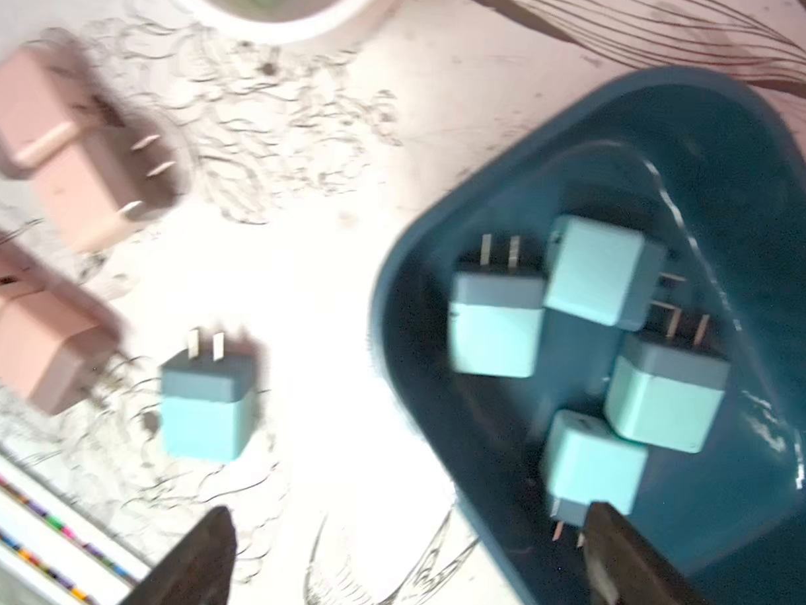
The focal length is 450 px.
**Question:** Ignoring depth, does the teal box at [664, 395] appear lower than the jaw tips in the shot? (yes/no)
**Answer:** no

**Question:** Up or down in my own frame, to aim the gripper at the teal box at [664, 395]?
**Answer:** down

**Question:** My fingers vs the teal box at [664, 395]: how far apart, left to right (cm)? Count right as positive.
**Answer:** +11.7

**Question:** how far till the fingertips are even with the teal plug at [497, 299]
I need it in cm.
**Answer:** 11.3

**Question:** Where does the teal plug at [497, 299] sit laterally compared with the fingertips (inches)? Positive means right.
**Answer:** +1.5

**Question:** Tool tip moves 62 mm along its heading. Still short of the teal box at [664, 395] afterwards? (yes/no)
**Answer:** yes

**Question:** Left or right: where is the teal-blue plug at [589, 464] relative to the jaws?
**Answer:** right

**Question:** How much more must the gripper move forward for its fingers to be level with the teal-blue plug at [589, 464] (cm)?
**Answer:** 9.3

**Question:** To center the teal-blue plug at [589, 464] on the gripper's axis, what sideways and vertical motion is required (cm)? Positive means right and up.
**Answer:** +8.5, -8.2

